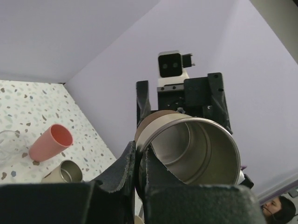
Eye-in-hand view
the coral cup at [50, 142] → the spot at [201, 30] length - 0.757 m
depth to the coral cup at [50, 142] - 0.481 m
range to the spot at [41, 114] - 0.650 m
